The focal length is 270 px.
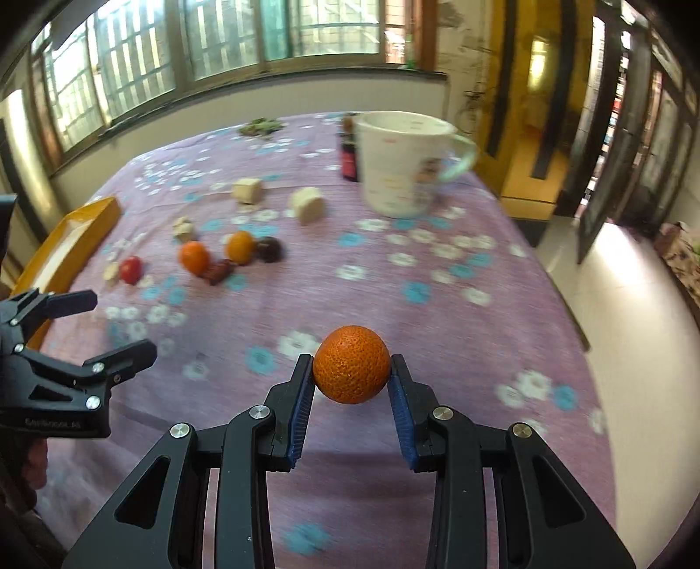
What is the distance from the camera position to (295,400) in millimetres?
84

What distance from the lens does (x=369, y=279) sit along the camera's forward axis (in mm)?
231

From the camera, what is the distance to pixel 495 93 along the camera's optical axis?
927 millimetres

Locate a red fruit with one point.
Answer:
(131, 269)

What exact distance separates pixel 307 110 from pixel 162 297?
1.259 metres

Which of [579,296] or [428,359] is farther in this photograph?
[579,296]

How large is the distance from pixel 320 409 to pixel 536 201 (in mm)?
1548

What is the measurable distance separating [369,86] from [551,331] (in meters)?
1.333

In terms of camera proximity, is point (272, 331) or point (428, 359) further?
point (272, 331)

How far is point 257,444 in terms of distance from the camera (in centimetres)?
6.5

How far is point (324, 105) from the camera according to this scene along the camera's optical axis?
1.090m

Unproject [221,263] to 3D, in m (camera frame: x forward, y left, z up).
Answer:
(0.232, 0.119, 0.027)

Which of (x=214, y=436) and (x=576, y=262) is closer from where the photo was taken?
(x=214, y=436)

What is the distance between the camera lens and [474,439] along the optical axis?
0.202 ft

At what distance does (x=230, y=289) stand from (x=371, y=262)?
0.132 m

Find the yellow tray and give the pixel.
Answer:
(74, 238)

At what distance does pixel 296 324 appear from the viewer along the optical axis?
203 mm

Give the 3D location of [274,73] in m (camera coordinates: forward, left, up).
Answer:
(0.943, 0.356, 1.056)

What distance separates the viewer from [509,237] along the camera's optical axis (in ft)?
0.829
